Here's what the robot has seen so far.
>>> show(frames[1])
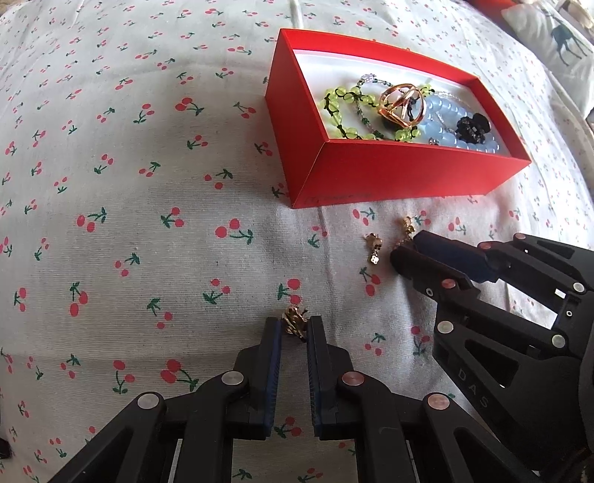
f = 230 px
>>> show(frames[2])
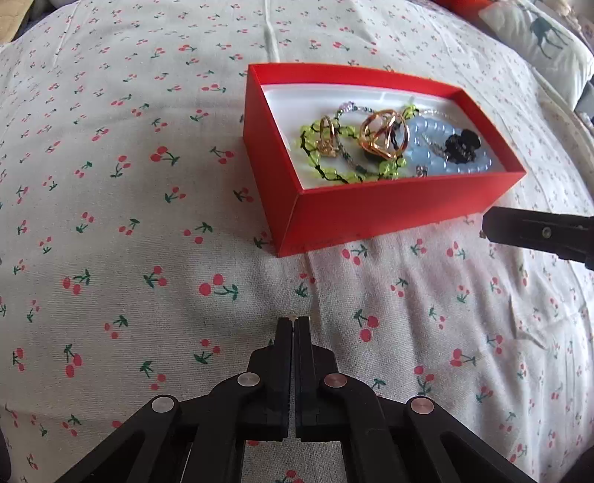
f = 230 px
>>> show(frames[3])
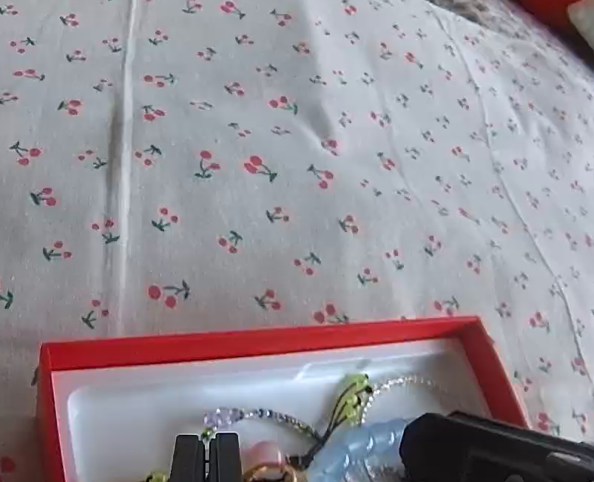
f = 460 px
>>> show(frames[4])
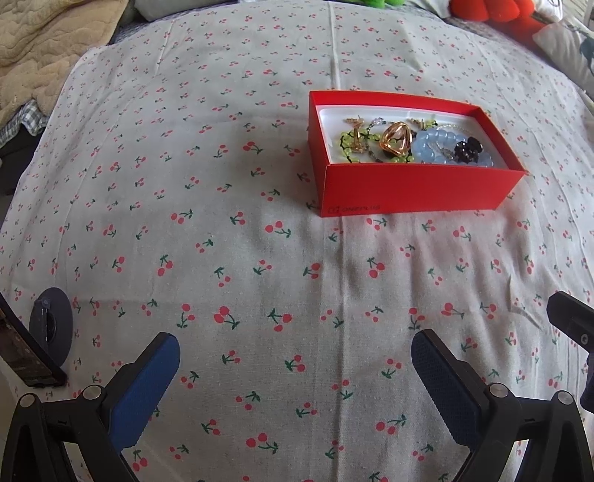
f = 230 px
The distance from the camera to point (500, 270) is 185mm.
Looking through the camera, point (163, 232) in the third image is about 250mm away.
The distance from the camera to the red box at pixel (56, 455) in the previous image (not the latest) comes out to 126mm.
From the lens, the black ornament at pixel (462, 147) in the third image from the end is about 150mm away.
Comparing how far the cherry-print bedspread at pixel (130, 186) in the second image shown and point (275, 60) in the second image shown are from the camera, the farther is point (275, 60) in the second image shown.
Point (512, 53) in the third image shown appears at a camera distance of 554mm.
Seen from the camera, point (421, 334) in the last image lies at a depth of 100mm.
